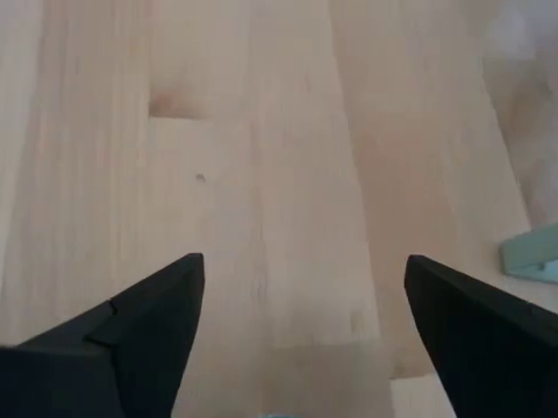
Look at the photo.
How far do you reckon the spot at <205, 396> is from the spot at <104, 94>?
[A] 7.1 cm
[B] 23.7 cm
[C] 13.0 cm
C
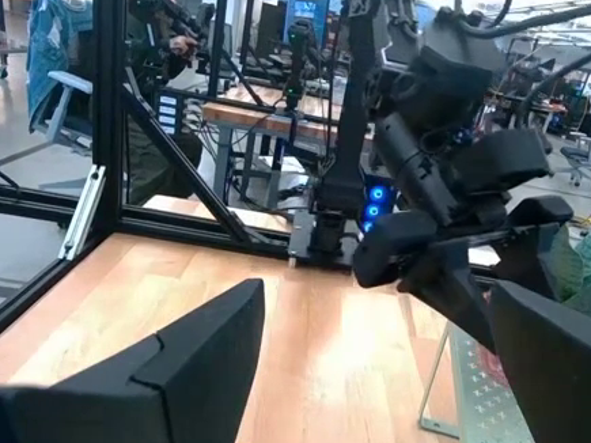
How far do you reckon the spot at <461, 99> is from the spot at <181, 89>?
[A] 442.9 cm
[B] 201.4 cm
B
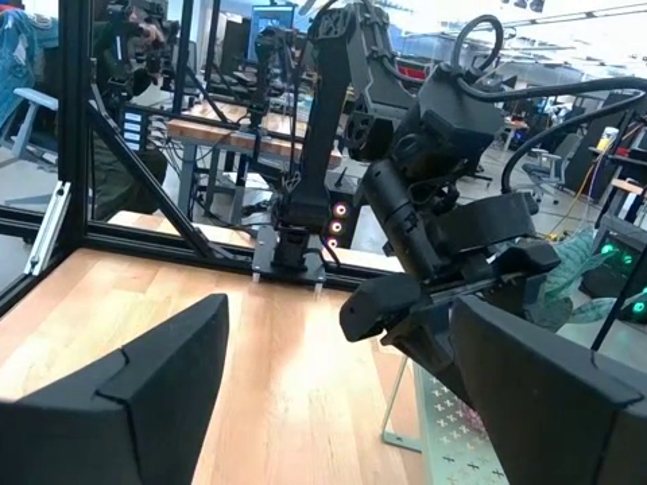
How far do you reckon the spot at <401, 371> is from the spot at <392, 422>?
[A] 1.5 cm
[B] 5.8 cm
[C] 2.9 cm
B
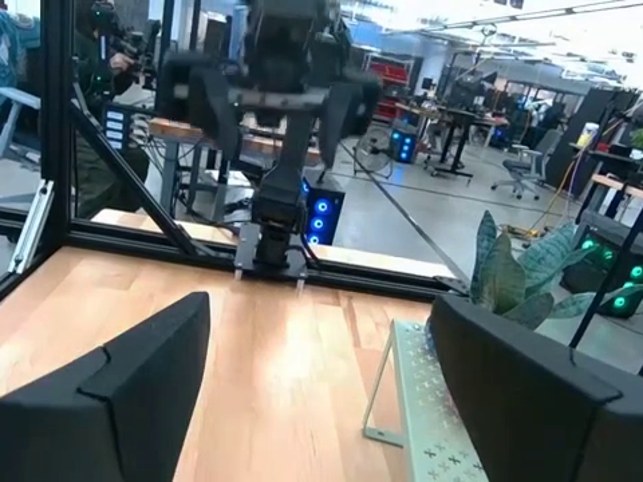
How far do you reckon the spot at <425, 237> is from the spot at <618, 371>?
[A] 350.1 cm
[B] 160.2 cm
A
